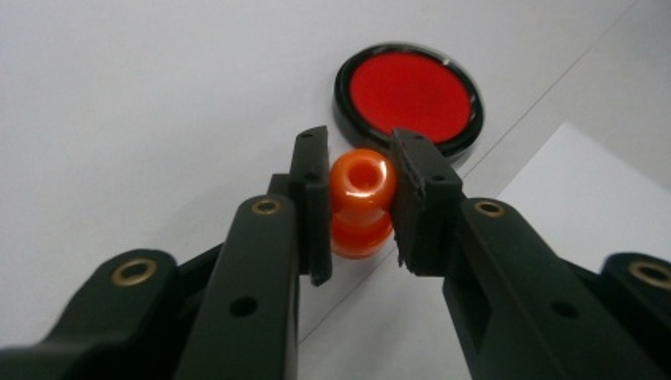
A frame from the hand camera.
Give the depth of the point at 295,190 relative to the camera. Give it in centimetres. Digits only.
8.1

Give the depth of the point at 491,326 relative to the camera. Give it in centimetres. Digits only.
6.0

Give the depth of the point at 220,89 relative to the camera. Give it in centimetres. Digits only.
15.7

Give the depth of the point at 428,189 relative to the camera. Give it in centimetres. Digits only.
7.9

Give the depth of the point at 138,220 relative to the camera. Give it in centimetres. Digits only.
12.2

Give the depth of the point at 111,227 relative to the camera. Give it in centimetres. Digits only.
11.9

